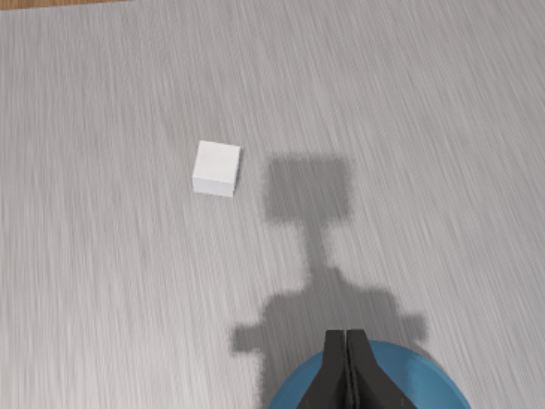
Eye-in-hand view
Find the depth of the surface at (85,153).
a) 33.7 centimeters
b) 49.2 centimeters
a)
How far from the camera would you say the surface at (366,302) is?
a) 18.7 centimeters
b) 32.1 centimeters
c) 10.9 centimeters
b)
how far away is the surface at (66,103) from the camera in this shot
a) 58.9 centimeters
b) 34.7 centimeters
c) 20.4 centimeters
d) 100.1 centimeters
b)
